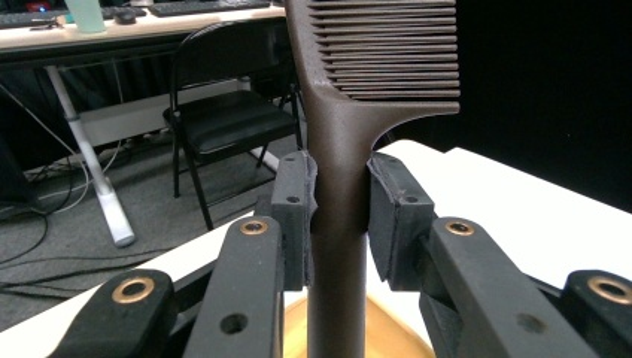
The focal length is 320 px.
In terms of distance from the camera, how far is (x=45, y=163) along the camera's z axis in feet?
4.874

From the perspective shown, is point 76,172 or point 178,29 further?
point 76,172

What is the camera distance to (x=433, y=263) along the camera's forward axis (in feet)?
0.240

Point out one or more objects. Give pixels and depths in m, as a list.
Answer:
- unlabelled brown comb [351, 112]: 0.100 m

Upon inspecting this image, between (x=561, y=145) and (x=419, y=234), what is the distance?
1095 mm

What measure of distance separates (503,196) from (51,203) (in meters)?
1.751

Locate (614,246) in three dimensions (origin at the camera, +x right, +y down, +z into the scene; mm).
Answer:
(330, 75, 355)

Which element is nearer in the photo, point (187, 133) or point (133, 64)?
point (187, 133)

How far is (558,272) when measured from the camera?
324 millimetres

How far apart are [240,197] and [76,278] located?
658 mm

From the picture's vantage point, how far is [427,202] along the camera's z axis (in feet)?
0.262

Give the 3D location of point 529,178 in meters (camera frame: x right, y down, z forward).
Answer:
(0.308, -0.002, 0.463)

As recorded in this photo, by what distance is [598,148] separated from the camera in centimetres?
85.7

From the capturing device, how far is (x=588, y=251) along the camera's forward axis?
1.139ft

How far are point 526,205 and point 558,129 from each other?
2.255ft

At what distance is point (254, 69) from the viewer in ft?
3.364

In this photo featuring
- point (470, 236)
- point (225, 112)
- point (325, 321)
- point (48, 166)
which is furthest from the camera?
point (48, 166)

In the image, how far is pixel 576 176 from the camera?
3.007 feet
